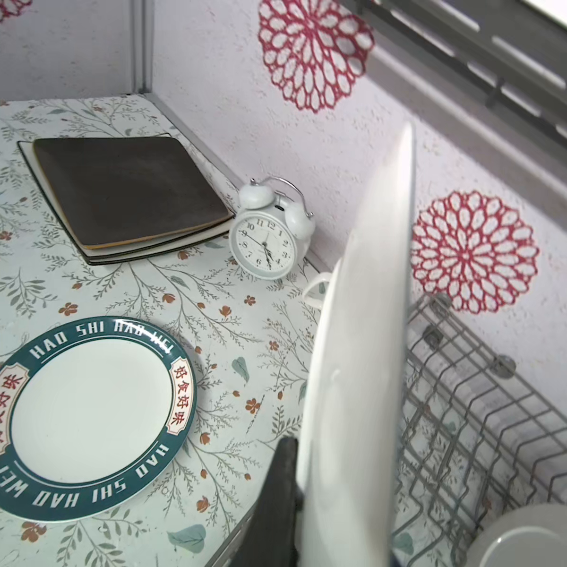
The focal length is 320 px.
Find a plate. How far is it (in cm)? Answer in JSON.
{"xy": [83, 412], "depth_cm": 31.6}
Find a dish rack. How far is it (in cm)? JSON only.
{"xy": [496, 453], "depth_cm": 47.5}
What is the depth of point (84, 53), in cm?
62.0
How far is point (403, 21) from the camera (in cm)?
29.9
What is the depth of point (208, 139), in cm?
67.7
